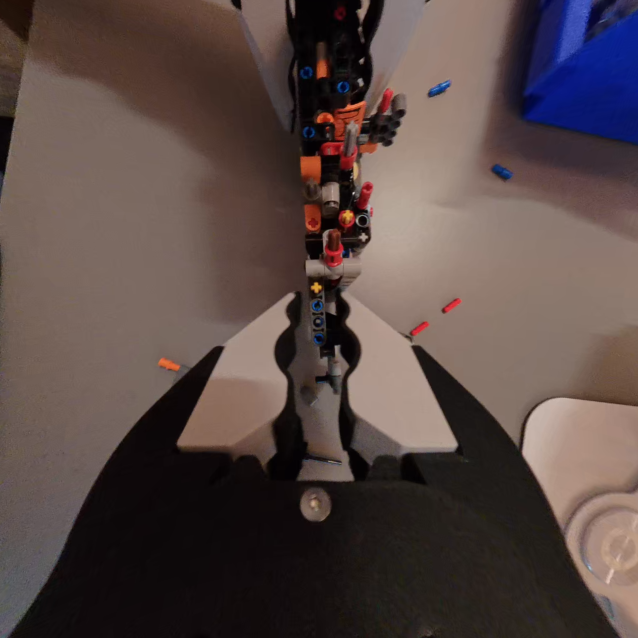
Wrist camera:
distance point (10, 515) to the orange pin near (169, 364) (inches): 6.9
the assembly near (335, 165) distance from viewpoint (inches): 4.4
farther from lens, the orange pin near (169, 364) or point (462, 524): orange pin near (169, 364)
nearer to lens (point (552, 192) / point (353, 251)): point (353, 251)
